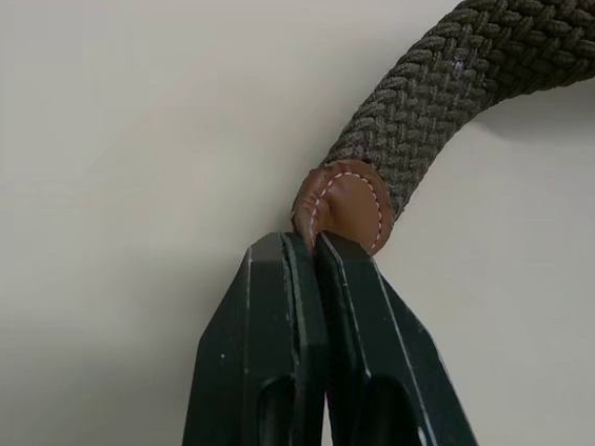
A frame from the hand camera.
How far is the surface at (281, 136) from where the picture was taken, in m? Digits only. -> 0.115
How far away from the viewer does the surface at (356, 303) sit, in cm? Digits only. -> 6.7
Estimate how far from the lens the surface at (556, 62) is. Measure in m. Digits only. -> 0.106
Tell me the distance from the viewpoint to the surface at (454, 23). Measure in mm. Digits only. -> 107
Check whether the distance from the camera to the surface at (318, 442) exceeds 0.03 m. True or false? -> true
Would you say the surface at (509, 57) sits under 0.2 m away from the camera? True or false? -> true
